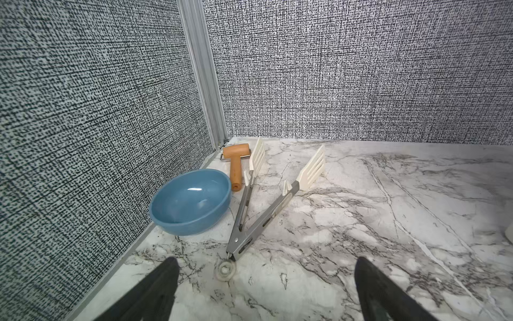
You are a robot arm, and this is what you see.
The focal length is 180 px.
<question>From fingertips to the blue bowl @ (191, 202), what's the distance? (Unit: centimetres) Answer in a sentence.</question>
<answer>Distance from the claw tips to the blue bowl @ (191, 202) is estimated at 22.9 centimetres.</answer>
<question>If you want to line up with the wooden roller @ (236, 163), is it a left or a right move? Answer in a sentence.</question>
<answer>To center on the wooden roller @ (236, 163), the arm must translate left.</answer>
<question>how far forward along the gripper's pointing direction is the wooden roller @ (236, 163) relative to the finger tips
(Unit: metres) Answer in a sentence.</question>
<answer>The axial distance from the jaws to the wooden roller @ (236, 163) is 0.267 metres.</answer>
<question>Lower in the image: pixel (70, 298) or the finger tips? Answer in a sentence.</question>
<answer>In the image, pixel (70, 298) appears lower than the finger tips.</answer>
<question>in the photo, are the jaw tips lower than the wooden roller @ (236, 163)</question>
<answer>Yes.</answer>
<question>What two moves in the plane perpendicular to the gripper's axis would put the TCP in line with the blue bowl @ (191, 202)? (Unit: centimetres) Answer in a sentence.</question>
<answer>To line the gripper up with the blue bowl @ (191, 202) in its own frame, it should move 11.5 centimetres left and 9.7 centimetres down.</answer>
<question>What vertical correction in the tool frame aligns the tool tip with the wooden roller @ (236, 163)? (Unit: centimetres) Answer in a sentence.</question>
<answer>For the arm to point straight at the wooden roller @ (236, 163), its up/down shift in gripper coordinates is 7.8 centimetres down.</answer>
